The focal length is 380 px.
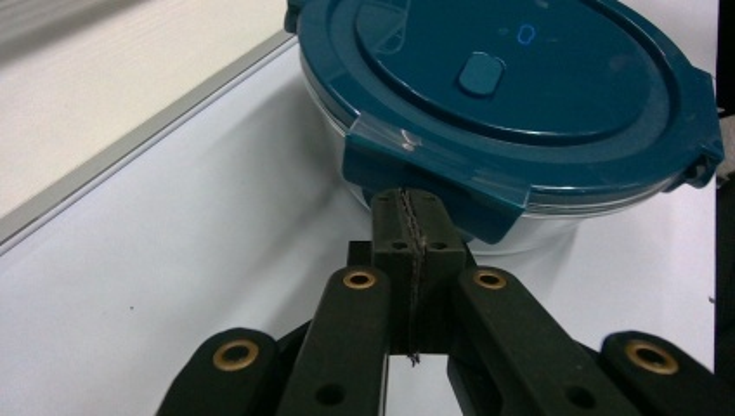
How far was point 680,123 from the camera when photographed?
105 millimetres

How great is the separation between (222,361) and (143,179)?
14.2cm

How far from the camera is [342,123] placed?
10.1cm

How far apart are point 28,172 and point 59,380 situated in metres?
0.082

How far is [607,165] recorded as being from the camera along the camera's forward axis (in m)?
0.096

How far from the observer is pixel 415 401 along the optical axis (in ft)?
0.418

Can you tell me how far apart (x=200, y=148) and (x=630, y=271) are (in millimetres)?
206

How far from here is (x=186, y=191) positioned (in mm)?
165

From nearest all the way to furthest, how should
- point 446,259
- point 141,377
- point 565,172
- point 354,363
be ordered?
point 354,363
point 446,259
point 565,172
point 141,377

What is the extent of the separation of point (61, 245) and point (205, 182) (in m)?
0.058

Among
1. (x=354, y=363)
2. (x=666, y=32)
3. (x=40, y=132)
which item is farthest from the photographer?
(x=666, y=32)

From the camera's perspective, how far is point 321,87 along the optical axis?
0.102 metres

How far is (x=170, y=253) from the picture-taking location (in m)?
0.148

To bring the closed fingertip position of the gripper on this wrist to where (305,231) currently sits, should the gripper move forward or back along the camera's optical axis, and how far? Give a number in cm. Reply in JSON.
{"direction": "forward", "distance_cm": 4.7}

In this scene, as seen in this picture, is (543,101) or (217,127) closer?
(543,101)

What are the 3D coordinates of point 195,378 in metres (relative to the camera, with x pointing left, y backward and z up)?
(0.024, -0.051, -0.023)

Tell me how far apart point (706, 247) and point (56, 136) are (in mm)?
299

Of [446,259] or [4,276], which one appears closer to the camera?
[446,259]

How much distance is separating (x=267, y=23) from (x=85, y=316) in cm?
17.9

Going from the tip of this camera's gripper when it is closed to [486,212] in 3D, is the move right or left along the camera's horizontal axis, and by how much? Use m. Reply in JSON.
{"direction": "right", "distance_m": 0.020}

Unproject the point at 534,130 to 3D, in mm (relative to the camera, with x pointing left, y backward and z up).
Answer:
(-44, -99, 21)

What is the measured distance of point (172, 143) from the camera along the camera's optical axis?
18.0 cm

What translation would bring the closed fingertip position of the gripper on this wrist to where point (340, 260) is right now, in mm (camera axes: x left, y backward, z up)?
(21, -40, -14)

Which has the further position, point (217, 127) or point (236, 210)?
point (217, 127)

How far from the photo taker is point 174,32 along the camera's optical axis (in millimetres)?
208

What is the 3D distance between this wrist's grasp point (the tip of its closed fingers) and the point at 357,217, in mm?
56

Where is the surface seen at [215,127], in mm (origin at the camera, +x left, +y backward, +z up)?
(77, -189, 41)
